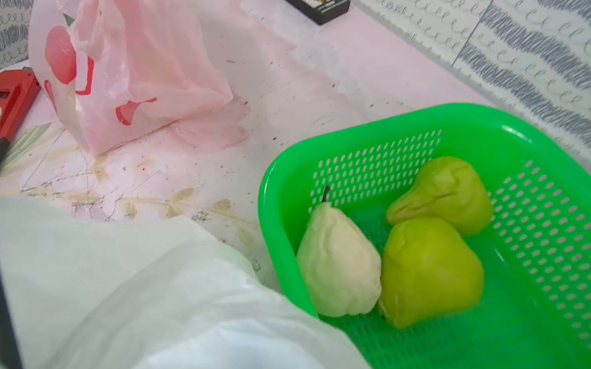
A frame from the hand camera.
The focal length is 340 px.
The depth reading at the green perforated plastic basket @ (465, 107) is 34.8 centimeters.
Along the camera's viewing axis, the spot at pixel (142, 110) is 33.0 centimeters out.
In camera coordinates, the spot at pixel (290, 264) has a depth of 25.0 centimeters.
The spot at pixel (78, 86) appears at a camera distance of 29.2 centimeters.
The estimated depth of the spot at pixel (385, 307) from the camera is 31.2 centimeters.
